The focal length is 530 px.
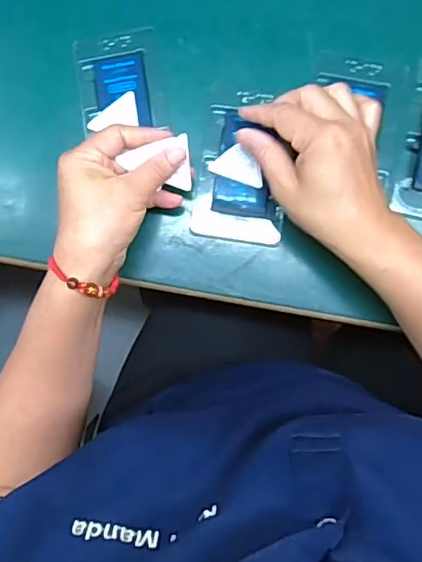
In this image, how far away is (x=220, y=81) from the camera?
0.438 meters

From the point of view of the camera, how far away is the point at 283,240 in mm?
441

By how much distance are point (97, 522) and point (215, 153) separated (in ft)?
0.935

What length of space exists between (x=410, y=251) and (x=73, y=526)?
263mm

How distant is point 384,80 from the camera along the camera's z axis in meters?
0.438

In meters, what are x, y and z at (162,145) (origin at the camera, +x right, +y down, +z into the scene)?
(-0.035, -0.099, 0.379)

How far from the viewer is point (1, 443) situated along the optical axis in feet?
1.264

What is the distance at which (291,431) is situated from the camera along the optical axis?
1.036ft

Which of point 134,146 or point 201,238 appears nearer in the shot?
point 134,146

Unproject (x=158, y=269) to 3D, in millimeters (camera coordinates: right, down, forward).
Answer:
(-44, -11, 443)

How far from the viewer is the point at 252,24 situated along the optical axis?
1.461ft

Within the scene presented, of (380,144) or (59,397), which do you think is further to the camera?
(380,144)

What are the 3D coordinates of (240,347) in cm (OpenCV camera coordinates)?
(3.2, 7.4, 64.3)

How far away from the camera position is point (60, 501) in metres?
0.274

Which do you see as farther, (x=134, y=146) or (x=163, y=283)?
(x=163, y=283)

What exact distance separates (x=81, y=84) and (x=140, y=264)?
0.164 m

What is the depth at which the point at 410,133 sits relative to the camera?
442mm

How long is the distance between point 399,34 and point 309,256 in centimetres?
19.9

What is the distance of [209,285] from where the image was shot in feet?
1.461

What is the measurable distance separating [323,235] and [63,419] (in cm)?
22.8

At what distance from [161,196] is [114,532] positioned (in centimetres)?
22.9
